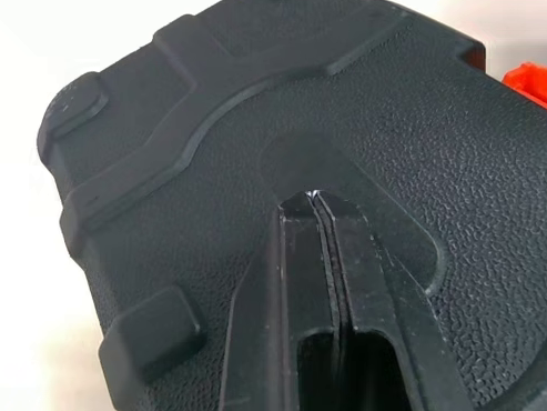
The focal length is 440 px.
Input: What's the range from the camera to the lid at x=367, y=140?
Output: 0.117 m
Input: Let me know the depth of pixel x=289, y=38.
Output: 0.151 m
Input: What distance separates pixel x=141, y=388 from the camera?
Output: 0.094 m
